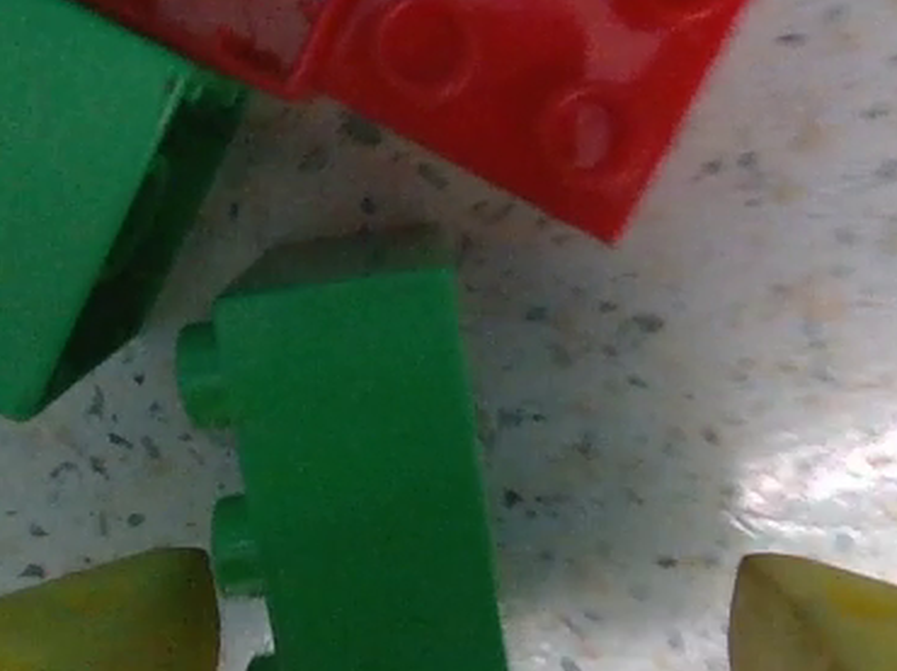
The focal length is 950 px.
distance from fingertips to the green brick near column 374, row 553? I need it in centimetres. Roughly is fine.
2 cm.
